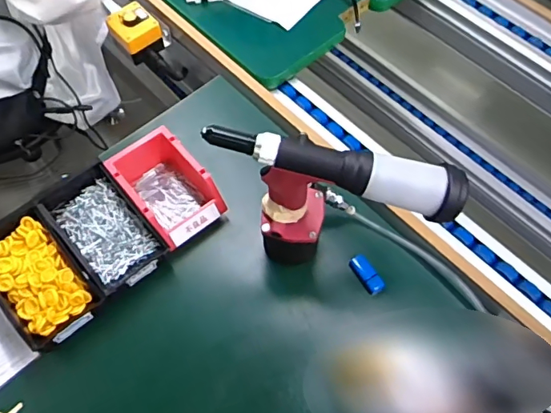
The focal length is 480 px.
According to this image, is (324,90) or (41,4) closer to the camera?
(41,4)

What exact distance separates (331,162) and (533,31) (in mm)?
659

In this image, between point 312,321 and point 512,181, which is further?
point 512,181

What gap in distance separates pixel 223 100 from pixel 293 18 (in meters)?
0.227

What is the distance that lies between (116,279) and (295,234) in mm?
252

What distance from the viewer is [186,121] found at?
0.852 metres

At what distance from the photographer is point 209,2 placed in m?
0.897

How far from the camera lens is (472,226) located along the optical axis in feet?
4.475

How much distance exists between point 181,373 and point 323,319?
20.9 centimetres

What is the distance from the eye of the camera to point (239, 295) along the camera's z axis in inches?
27.62

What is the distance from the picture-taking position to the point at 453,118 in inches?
49.56

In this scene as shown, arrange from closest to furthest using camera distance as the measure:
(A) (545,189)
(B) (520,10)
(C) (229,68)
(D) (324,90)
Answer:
(C) (229,68) → (B) (520,10) → (A) (545,189) → (D) (324,90)

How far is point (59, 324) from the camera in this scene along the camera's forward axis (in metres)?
0.619

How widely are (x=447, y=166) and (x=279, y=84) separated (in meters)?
0.408

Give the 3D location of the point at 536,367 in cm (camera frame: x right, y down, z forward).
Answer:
(33.9, 20.9, 62.3)

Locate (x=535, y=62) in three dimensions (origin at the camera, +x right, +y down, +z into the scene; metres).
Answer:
(0.483, -0.267, 0.893)

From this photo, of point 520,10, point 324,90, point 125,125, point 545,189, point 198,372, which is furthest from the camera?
point 125,125

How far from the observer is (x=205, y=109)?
86.0cm

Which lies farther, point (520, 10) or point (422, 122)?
point (422, 122)

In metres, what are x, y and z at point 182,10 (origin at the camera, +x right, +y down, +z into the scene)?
(-0.173, -0.367, 0.900)

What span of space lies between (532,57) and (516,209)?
0.404 meters

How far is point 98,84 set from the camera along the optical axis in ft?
3.384

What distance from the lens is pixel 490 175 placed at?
1.176 m
